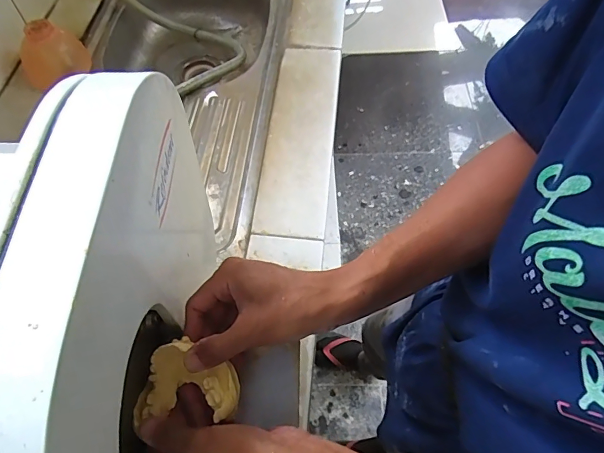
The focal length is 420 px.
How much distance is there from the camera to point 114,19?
34.07 inches

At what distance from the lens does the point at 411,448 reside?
1.474 ft

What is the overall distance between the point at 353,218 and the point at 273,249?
102.1cm

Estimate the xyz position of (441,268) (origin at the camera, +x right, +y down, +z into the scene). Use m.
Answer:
(0.111, 0.035, 0.352)

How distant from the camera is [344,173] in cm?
165.7

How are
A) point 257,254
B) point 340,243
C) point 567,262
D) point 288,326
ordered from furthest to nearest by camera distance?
point 340,243 > point 257,254 > point 288,326 > point 567,262

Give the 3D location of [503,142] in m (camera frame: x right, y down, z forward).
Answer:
(0.170, -0.070, 0.382)

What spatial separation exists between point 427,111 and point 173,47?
1.201 meters

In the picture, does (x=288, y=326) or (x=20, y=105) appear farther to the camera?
(x=20, y=105)

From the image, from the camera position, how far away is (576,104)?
0.276 meters

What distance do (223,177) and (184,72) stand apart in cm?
43.6

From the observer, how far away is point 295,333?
29.9 centimetres

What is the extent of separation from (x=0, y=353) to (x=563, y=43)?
1.233ft

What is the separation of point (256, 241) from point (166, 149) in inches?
12.48

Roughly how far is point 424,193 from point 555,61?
1341mm

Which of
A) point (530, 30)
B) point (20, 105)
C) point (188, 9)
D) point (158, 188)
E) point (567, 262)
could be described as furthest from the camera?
point (188, 9)

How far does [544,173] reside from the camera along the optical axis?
291mm

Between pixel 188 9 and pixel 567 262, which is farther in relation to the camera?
pixel 188 9

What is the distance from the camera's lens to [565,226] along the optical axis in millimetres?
242

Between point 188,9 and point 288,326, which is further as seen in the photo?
point 188,9

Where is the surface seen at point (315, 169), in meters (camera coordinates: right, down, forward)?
(0.018, -0.086, 0.658)

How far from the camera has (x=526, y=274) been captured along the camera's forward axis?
0.267 metres

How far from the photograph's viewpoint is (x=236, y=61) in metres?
0.818
